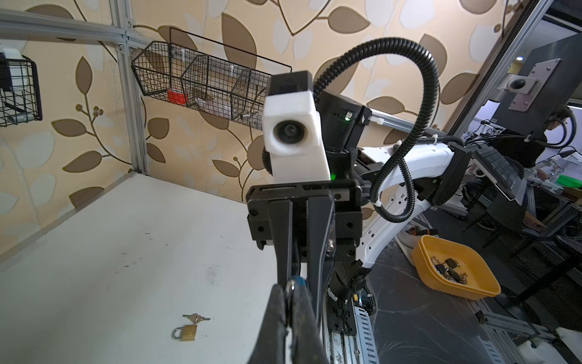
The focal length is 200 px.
For alignment with the small brass padlock located at column 188, row 330, how should the TCP move across and up or down in its own frame? No need to be exact. left by 20 cm / down by 35 cm
How far does the hand have to reach forward to get level with the small brass padlock located at column 188, row 330? No need to be exact. 18 cm
